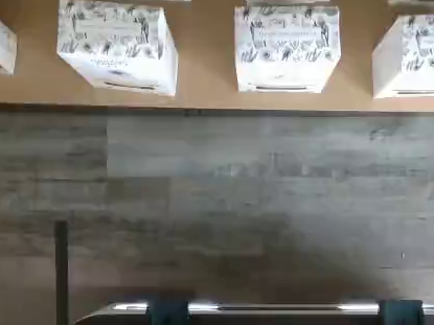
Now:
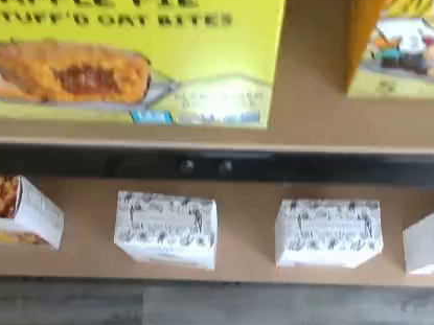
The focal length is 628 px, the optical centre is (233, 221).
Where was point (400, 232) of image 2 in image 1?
[369, 54]
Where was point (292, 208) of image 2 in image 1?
[245, 16]
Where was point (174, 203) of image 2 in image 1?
[118, 10]
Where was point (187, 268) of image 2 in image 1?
[147, 93]
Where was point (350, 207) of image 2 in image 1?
[307, 13]
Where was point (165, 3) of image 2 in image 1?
out of view
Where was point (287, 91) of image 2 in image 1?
out of view
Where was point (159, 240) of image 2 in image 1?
[104, 51]
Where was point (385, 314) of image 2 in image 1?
[353, 142]
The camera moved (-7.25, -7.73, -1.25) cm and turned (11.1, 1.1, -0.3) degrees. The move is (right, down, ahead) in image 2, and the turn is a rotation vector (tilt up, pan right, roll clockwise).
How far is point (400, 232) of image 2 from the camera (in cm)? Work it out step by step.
Same point in image 1: (369, 54)
Lens distortion: small
Without the rotation = (369, 54) rotated by (-11.1, -1.1, 0.3) degrees = (353, 180)
Parallax in y = 180 - 232 = -52 px
Pixels from centre = 180 - 221 = -41 px
Depth = (focal length * move down - pixels from centre * move ahead) / parallax = (628 * (-7.73) - (-41) * (-1.25)) / (-52) = (-4854.44 - 51.25) / (-52) = -4905.69 / (-52) = 94.3 cm
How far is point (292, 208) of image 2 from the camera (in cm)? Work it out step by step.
Same point in image 1: (245, 16)
Lens distortion: small
Without the rotation = (245, 16) rotated by (-11.1, -1.1, 0.3) degrees = (233, 144)
Parallax in y = 144 - 208 = -64 px
Pixels from centre = 144 - 221 = -77 px
Depth = (focal length * move down - pixels from centre * move ahead) / parallax = (628 * (-7.73) - (-77) * (-1.25)) / (-64) = (-4854.44 - 96.25) / (-64) = -4950.69 / (-64) = 77.4 cm
